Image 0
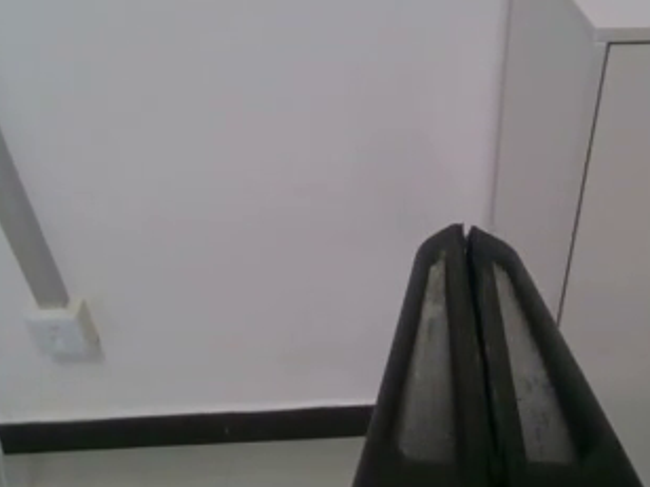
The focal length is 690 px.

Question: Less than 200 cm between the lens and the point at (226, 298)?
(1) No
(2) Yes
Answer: 2

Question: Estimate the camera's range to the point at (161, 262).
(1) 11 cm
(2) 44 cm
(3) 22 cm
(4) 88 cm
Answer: 4

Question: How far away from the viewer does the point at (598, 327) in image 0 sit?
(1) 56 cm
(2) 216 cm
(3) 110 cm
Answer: 1

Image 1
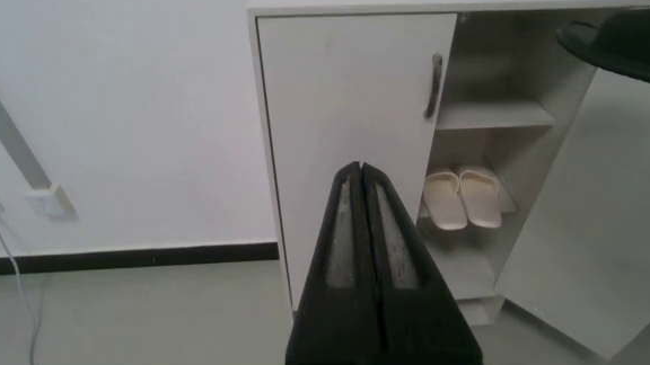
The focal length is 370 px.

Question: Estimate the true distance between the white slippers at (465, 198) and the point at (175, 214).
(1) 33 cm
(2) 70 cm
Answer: 2

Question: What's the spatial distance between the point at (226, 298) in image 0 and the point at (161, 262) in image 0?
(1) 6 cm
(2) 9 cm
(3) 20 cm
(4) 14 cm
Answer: 2

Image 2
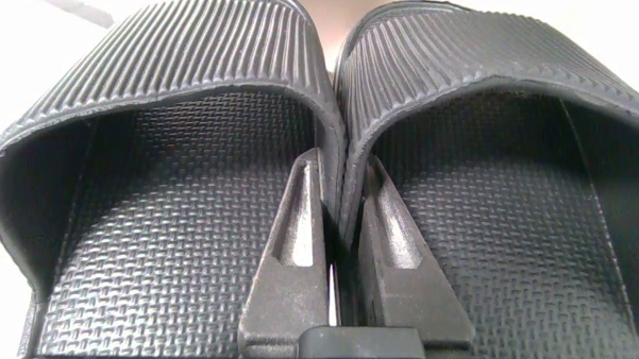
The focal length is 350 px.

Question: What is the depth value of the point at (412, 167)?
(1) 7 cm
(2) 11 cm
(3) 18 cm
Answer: 3

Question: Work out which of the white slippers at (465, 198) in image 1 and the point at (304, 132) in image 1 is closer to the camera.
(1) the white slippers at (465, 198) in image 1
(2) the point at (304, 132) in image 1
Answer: 2

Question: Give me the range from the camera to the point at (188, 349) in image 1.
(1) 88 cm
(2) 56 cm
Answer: 1

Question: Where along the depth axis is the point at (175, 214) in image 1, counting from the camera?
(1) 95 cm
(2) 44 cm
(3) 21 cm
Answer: 1

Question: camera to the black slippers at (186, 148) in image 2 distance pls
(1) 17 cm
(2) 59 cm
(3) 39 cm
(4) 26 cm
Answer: 1

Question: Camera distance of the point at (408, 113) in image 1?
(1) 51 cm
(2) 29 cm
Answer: 1

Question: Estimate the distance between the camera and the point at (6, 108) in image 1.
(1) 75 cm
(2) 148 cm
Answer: 1

